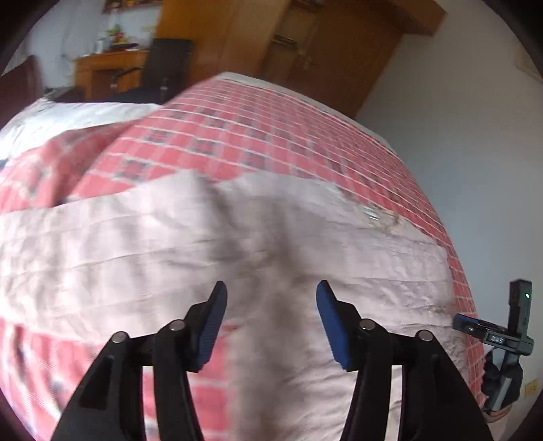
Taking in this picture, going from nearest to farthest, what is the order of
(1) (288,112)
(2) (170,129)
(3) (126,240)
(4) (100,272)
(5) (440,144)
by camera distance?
(4) (100,272) < (3) (126,240) < (2) (170,129) < (1) (288,112) < (5) (440,144)

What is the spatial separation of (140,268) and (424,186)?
62.49 inches

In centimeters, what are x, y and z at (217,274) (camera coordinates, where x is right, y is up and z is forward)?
(-4.5, -3.6, 16.7)

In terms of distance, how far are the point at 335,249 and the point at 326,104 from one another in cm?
256.0

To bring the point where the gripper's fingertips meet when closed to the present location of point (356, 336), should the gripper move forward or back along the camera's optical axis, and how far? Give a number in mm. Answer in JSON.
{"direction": "back", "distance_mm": 60}

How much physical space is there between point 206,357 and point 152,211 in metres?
0.16

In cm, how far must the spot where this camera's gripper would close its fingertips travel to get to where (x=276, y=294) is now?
5.4

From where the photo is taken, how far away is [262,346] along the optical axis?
0.494ft

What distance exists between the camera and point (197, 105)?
0.42m

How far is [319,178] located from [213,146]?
204mm

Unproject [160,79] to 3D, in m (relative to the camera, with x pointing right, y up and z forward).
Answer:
(-0.986, 1.344, 1.275)

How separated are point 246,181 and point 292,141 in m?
0.25

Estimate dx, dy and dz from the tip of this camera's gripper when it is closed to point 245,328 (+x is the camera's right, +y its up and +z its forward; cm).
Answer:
(-2.1, -4.3, 2.4)

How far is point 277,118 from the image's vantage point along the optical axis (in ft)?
1.70

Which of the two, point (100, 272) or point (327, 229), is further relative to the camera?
point (327, 229)

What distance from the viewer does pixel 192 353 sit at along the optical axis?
0.209ft

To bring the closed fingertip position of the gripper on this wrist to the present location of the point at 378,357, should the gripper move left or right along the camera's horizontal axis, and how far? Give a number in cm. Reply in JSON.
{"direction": "right", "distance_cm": 3.7}

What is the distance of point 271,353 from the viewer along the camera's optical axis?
14.8cm

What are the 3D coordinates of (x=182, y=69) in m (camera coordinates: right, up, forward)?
(-0.766, 1.392, 1.270)

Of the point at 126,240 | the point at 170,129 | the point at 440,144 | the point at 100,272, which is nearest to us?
the point at 100,272

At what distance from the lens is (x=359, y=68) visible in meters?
1.74

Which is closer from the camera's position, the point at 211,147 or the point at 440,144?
the point at 211,147

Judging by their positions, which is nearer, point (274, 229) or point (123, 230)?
point (123, 230)

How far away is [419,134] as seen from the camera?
1.22m

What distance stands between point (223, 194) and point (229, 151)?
0.443 feet

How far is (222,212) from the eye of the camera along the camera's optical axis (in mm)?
209

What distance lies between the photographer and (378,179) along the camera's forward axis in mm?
529
